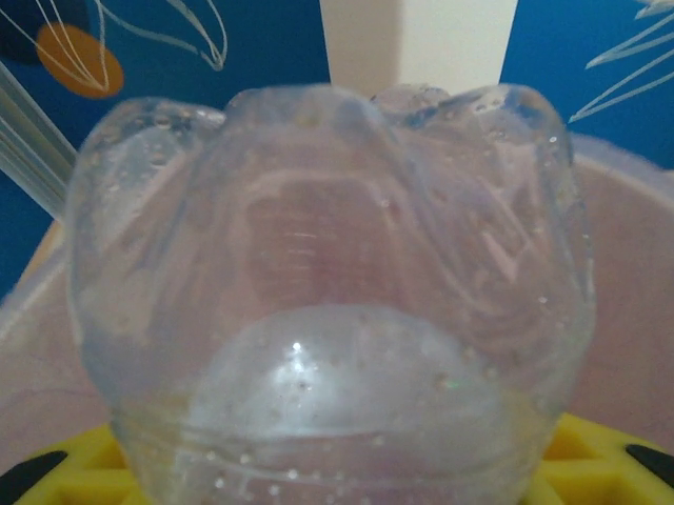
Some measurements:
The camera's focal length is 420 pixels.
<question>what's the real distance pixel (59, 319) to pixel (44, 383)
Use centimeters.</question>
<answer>2.3</answer>
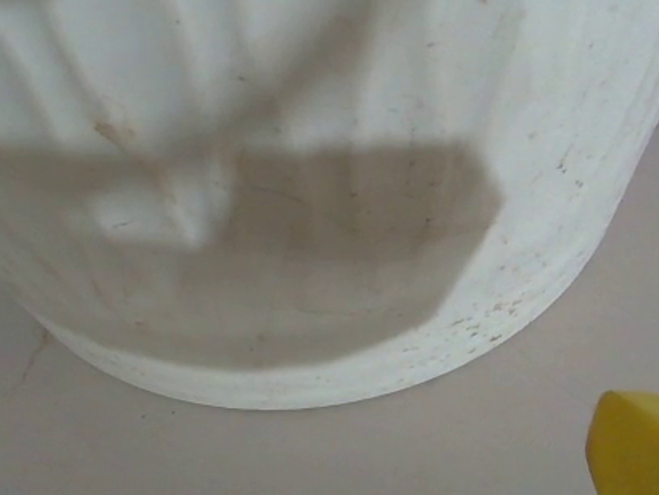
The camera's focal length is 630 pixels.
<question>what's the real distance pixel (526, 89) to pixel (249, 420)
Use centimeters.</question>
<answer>11.3</answer>
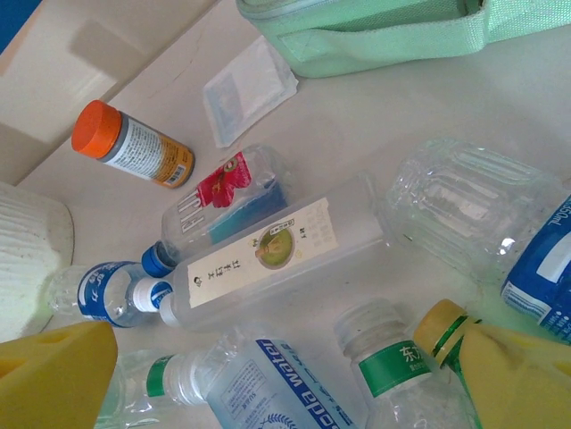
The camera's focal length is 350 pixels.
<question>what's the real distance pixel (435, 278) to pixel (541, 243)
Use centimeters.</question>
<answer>8.2</answer>
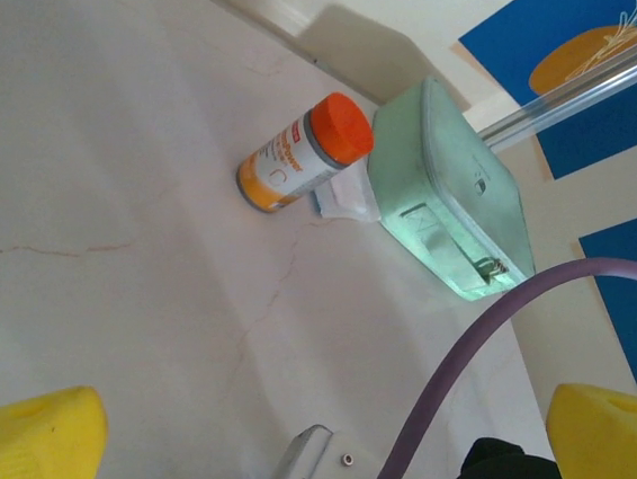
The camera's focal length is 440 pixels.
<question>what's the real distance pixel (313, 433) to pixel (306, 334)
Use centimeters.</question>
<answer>16.1</answer>
